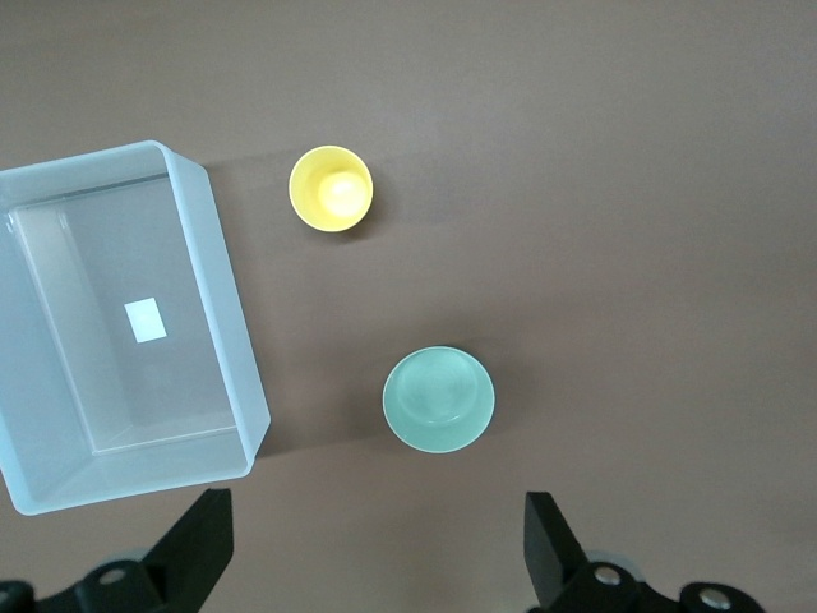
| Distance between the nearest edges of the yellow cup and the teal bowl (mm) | 157 |
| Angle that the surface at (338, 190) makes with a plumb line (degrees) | 85 |
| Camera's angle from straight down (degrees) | 10 |
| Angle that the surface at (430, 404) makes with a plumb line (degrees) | 89 |
